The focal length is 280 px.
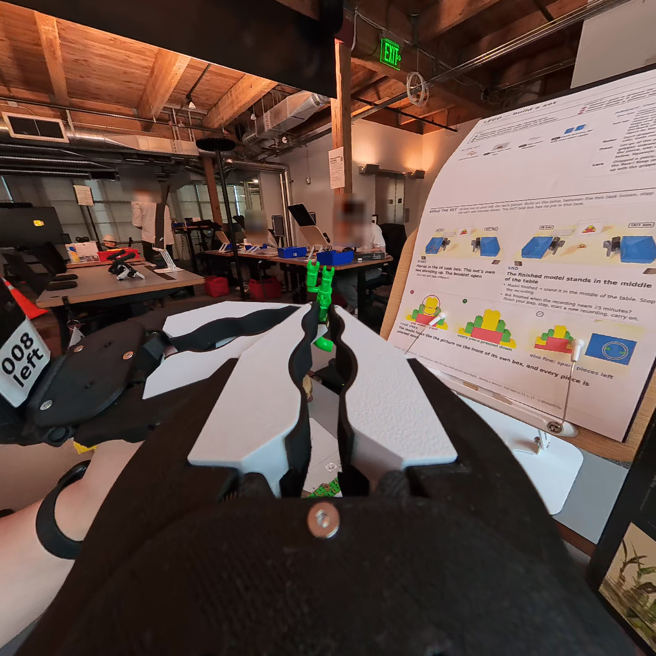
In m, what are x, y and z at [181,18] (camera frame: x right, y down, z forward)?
(-1.123, -2.370, 2.106)

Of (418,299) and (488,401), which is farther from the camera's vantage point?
(418,299)

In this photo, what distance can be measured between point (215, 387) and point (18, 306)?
0.458ft

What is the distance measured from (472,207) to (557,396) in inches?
10.17

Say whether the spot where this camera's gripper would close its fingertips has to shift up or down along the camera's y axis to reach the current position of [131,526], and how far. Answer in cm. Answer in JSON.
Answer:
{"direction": "down", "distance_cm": 5.1}

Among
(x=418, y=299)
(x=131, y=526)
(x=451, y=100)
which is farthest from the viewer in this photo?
(x=451, y=100)

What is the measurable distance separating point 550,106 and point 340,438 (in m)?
0.552

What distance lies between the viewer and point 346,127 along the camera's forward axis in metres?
3.313

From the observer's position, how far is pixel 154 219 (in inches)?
77.37

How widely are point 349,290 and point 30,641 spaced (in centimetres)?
303.7

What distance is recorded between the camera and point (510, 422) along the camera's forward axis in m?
0.477

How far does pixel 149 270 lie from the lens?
6.823 feet

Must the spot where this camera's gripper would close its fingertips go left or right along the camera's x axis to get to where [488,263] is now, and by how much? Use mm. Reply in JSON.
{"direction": "right", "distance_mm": 210}

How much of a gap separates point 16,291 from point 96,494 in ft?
17.237

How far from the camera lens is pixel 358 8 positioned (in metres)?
2.982

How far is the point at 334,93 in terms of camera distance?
3.069 m

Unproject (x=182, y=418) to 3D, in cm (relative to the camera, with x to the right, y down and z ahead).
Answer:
(-3.9, 2.4, 7.4)

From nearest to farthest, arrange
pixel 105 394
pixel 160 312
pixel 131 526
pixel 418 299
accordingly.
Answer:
pixel 131 526 → pixel 105 394 → pixel 160 312 → pixel 418 299

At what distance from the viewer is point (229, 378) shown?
0.286 feet

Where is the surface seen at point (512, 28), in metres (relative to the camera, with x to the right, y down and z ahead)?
(2.502, -4.064, 3.735)

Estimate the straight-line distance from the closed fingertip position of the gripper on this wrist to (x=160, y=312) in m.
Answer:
0.119

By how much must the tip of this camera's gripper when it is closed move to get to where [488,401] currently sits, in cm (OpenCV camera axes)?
(19.3, 10.1, 17.6)

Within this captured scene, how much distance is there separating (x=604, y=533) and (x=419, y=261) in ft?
1.170

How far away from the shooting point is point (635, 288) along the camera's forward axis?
0.843 feet

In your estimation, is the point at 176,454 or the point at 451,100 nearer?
the point at 176,454

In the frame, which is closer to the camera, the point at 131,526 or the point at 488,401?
the point at 131,526

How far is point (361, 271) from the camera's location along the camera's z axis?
259.4cm
